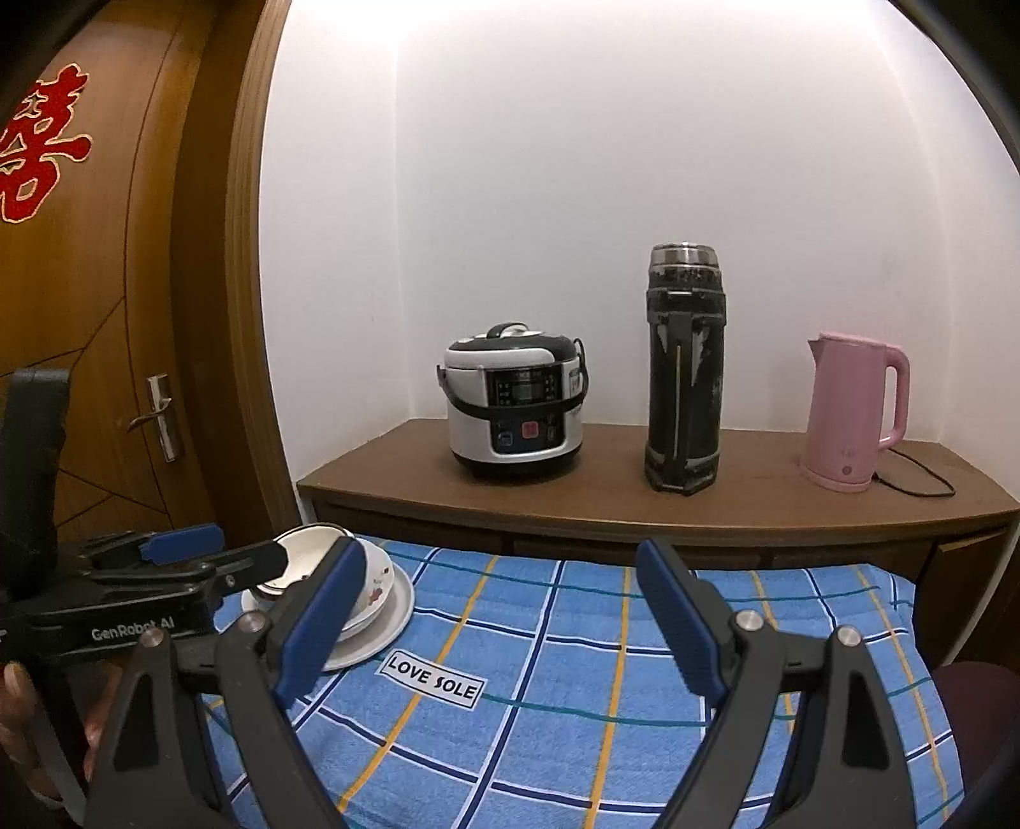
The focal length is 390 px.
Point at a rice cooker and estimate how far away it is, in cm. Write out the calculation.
Location: (515, 384)
Endpoints: (504, 323), (529, 473)
Size in pixels = sqrt((529 - 504)**2 + (473 - 323)**2) = 152 px
Physical size ~ 21.7 cm
Depth = focal length * physical size / size in pixels = 390 * 21.7 / 152 = 55.7 cm
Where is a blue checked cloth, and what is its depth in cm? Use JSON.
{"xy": [579, 732], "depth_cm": 22.9}
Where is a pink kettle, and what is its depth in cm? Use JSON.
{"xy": [834, 407], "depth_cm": 41.9}
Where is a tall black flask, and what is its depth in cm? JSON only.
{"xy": [685, 294], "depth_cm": 41.1}
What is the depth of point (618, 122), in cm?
59.0
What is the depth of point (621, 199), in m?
0.652
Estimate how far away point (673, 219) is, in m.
0.632
